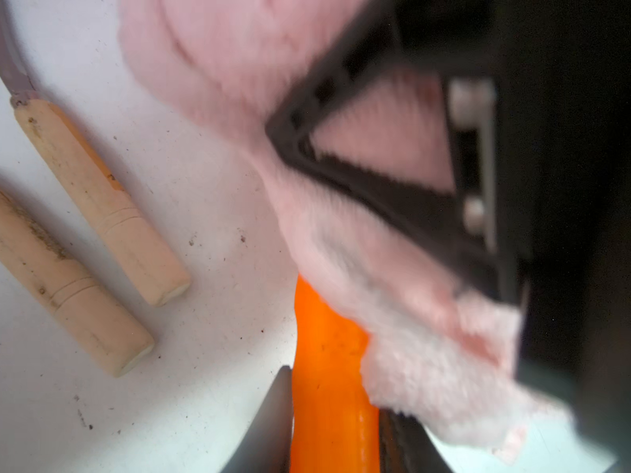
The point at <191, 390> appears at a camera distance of 162 millimeters.
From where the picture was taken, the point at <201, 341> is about 163 millimeters away.
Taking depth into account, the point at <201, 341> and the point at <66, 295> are 69 millimeters apart.
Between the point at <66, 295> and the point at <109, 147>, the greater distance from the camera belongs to the point at <109, 147>.
